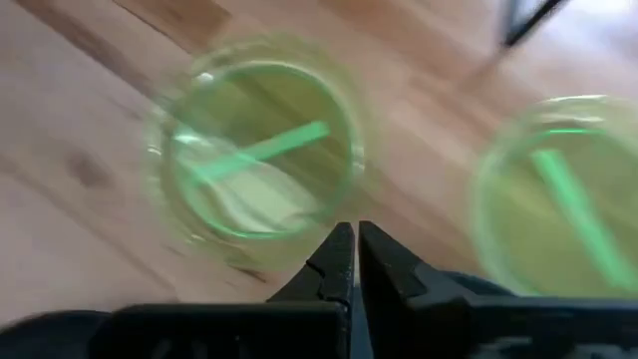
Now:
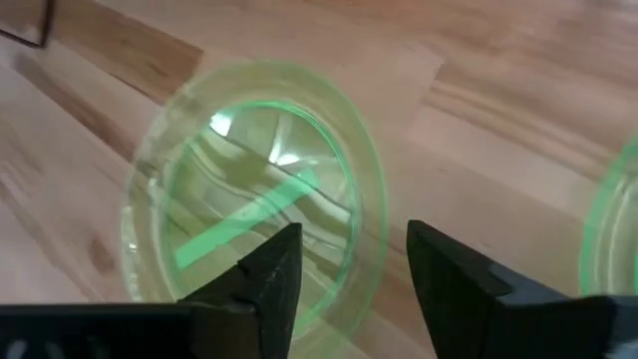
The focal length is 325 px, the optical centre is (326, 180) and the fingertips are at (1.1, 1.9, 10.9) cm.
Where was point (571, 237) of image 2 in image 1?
[463, 183]
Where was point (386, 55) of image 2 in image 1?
[377, 60]
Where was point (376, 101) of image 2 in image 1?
[372, 88]
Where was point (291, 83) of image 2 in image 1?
[314, 59]
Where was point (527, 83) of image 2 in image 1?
[456, 98]
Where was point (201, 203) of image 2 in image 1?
[220, 137]
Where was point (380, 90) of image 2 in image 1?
[375, 81]
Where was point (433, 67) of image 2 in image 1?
[406, 75]
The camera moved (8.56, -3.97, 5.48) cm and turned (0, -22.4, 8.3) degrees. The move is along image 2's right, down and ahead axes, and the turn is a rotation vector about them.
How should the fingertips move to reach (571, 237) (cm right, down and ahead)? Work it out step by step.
In image 1: (463, 183)
Lens distortion: small
Without the rotation = (463, 183) rotated by (0, 22.4, -8.3) degrees = (652, 147)
Shift in y = 147 - 237 = -90 px
Pixels from centre = 147 - 180 = -33 px
Depth = (focal length * move down - pixels from centre * move ahead) / shift = (325 * (-3.97) - (-33) * 5.48) / (-90) = (-1290.25 - (-180.84)) / (-90) = -1109.41 / (-90) = 12.3 cm
Right of the camera = (x - centre x) * depth / focal length = (571 - 326) * 12.3 / 325 = 9.3 cm
Down from the camera = (y - centre y) * depth / focal length = (237 - 180) * 12.3 / 325 = 2.2 cm
Offset = (right, down, depth) - fingertips = (9.3, 2.2, 12.3) - (1.1, 1.9, 10.9) = (8.2, 0.3, 1.4) cm
Between the fingers? no
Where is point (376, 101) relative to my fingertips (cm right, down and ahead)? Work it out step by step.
In image 1: (372, 88)
Lens distortion: small
Without the rotation = (372, 88) rotated by (0, 22.4, -8.3) degrees = (500, 59)
Shift in x = 500 - 376 = 124 px
Pixels from centre = 500 - 326 = 174 px
Depth = (focal length * move right - pixels from centre * move ahead) / shift = (325 * 8.56 - 174 * 5.48) / 124 = (2782 - 953.52) / 124 = 1828.48 / 124 = 14.7 cm
Right of the camera = (x - centre x) * depth / focal length = (376 - 326) * 14.7 / 325 = 2.3 cm
Down from the camera = (y - centre y) * depth / focal length = (101 - 180) * 14.7 / 325 = -3.6 cm
Offset = (right, down, depth) - fingertips = (2.3, -3.6, 14.7) - (1.1, 1.9, 10.9) = (1.2, -5.5, 3.8) cm
Between the fingers? no
